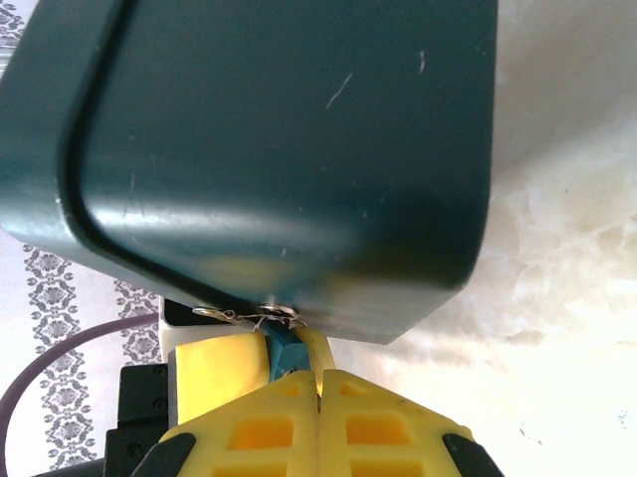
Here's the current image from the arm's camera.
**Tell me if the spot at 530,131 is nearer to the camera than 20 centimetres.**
Yep

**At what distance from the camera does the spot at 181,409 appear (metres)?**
0.12 metres

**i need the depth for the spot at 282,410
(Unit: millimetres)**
71 millimetres

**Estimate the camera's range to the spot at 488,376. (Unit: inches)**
8 inches

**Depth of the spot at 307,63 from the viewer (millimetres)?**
57 millimetres

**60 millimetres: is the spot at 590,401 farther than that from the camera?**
Yep

